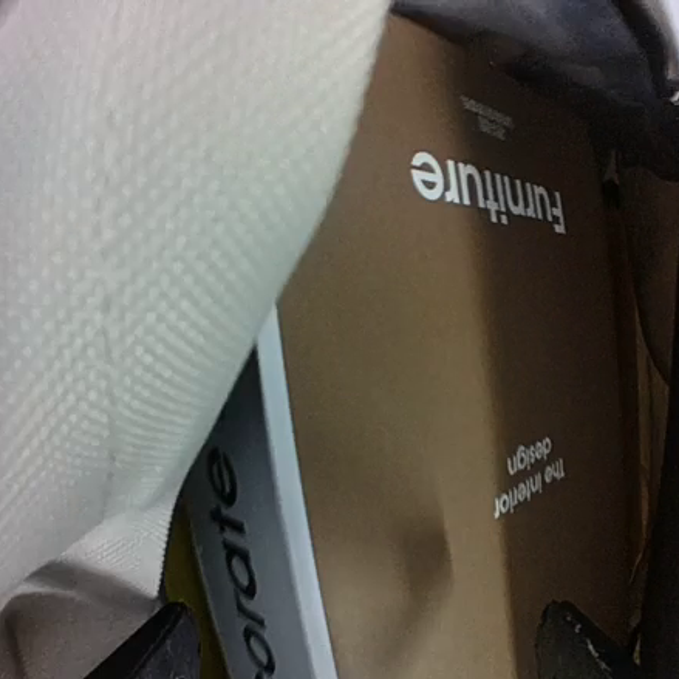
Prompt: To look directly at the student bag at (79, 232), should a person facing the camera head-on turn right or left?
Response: Right.

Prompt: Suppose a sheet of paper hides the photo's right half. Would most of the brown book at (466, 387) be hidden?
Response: Yes.

